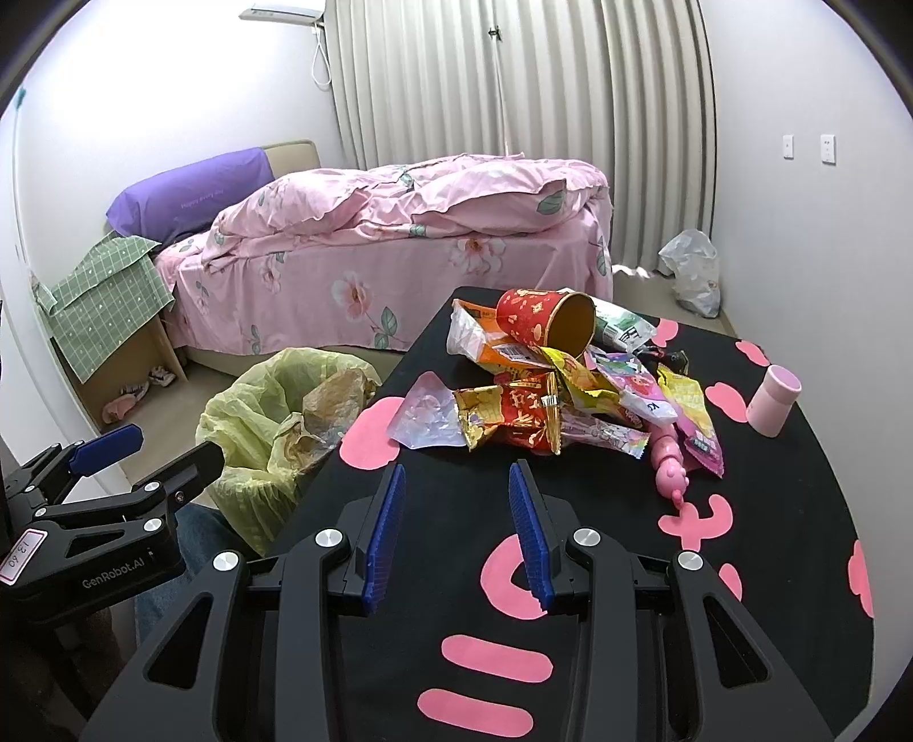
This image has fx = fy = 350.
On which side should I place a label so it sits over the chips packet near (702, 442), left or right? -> right
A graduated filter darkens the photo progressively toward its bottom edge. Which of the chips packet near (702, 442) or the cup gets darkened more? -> the chips packet
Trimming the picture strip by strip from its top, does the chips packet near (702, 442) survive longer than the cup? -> yes
